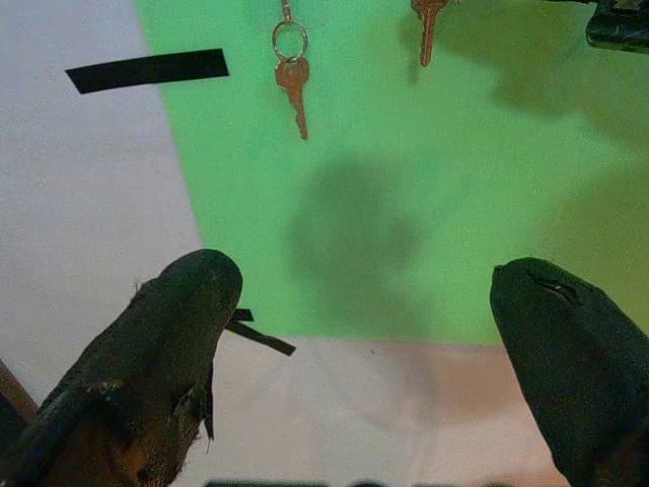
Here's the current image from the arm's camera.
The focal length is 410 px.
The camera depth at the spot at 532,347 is 3.2 inches.
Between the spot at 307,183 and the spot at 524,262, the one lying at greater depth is the spot at 307,183.
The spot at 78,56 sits 10.8 inches from the camera.
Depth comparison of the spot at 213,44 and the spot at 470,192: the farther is the spot at 470,192.
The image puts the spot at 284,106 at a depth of 10.9 inches.
